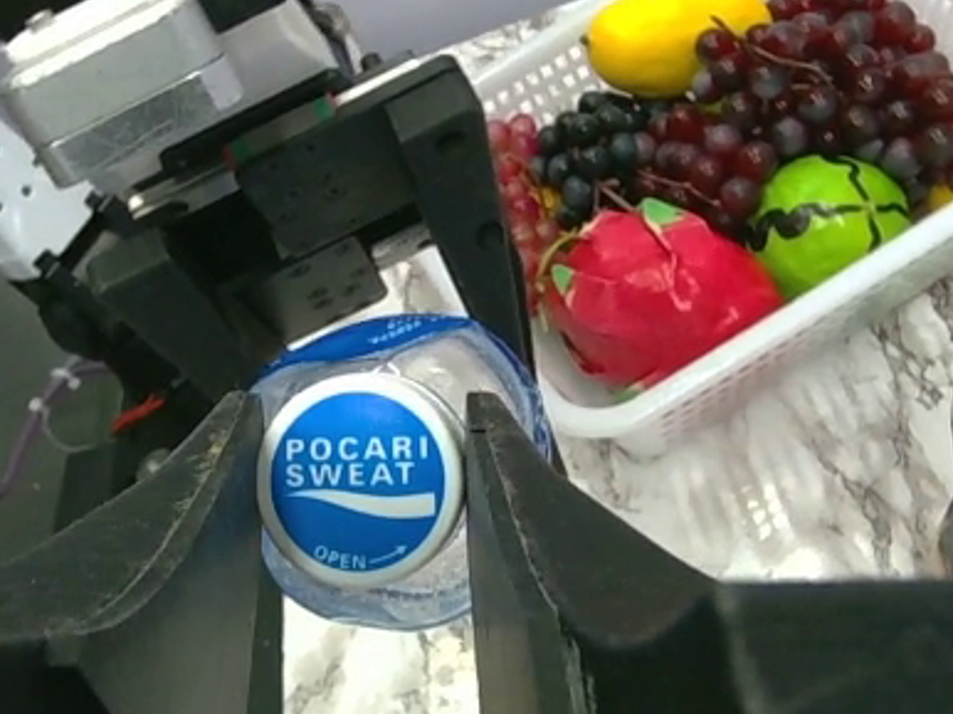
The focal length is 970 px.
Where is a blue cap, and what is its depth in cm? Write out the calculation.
Pixel: (359, 465)
Edge pixels: (361, 374), (361, 586)
Apparent size = 586 − 374 = 212 px
Physical size ≈ 2.9 cm
Distance = focal length × physical size ÷ apparent size = 970 × 2.9 ÷ 212 = 13.3 cm
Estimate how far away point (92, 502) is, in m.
0.629
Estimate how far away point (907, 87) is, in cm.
47.1
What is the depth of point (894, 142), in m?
0.472
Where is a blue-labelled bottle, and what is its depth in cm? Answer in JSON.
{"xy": [364, 403], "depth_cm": 13.2}
